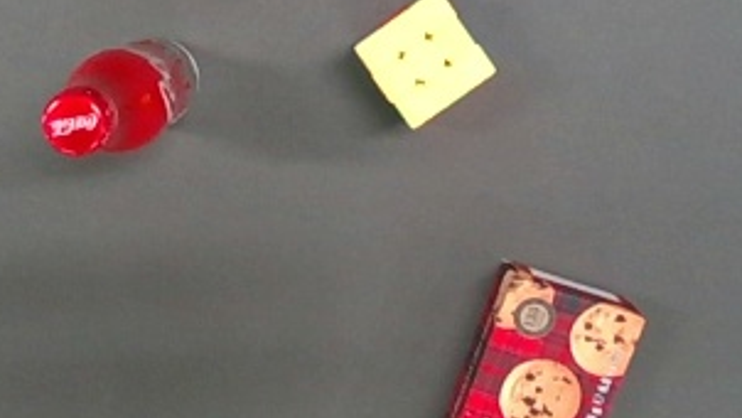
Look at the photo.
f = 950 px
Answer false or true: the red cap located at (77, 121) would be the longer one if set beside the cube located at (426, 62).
false
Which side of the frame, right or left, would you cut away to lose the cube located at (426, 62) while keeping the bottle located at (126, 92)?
right
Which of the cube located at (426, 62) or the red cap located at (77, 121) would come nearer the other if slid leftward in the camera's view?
the cube
